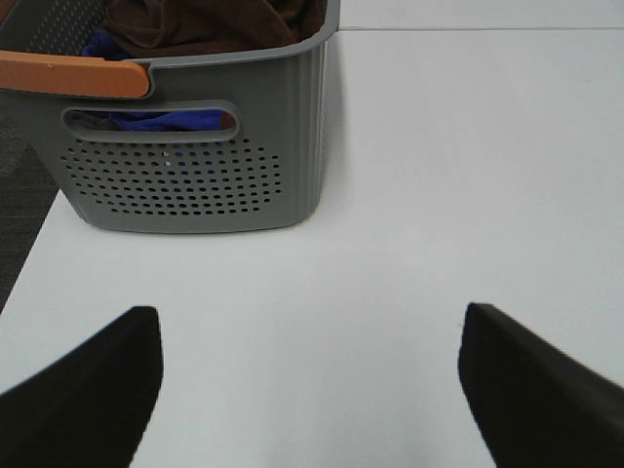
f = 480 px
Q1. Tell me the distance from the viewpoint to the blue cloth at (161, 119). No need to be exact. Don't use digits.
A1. Four hundred thirty-five millimetres.

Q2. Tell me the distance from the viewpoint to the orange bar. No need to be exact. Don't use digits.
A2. Three hundred millimetres.

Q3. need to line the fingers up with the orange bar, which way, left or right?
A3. Left.

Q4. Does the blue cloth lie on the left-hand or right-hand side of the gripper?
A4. Left.

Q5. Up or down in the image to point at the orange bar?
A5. Up.

